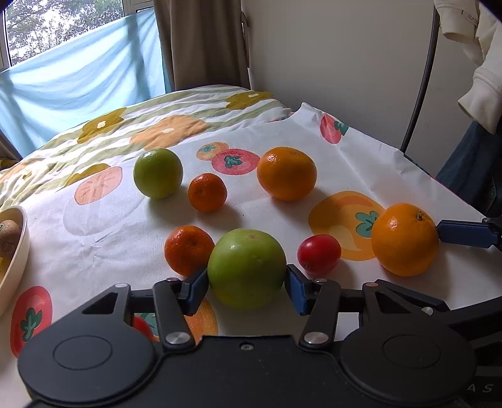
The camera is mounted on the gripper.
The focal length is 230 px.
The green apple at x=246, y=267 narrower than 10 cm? Yes
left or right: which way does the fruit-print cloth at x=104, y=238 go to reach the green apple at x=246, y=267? Right
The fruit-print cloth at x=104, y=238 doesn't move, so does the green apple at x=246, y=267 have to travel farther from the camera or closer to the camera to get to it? Farther
